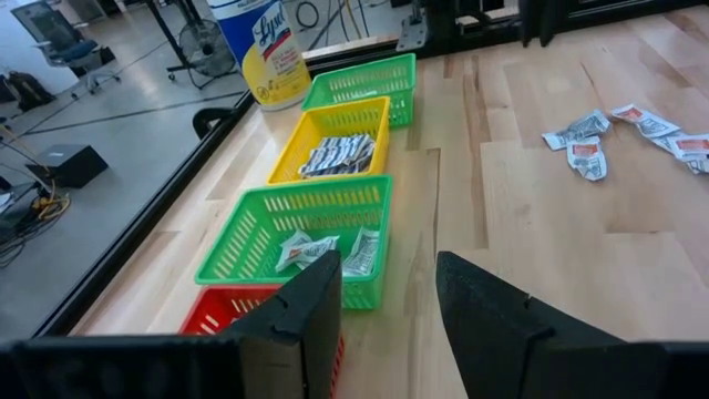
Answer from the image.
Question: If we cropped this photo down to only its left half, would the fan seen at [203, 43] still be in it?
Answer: yes

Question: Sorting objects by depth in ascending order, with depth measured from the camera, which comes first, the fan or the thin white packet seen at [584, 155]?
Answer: the thin white packet

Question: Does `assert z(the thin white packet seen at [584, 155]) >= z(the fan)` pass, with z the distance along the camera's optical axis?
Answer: no

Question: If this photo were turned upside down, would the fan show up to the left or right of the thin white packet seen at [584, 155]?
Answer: right

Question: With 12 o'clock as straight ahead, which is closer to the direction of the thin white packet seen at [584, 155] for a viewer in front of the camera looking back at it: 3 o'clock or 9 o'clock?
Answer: 9 o'clock

